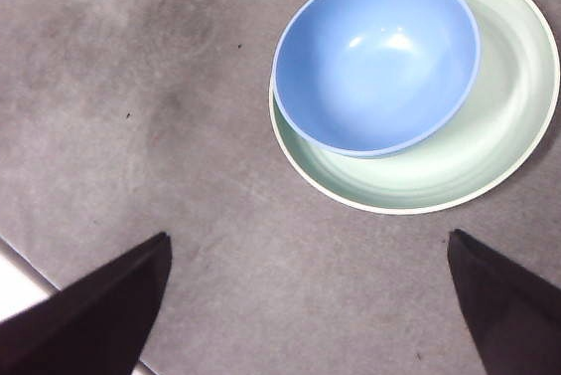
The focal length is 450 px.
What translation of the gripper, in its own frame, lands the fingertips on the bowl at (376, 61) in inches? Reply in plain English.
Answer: Should be 2.1 inches to the right, 0.0 inches up and 9.8 inches forward.
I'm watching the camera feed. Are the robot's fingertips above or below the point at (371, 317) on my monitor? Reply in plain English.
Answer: In the image, the robot's fingertips are above the point at (371, 317).
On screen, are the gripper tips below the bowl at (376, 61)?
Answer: Yes.
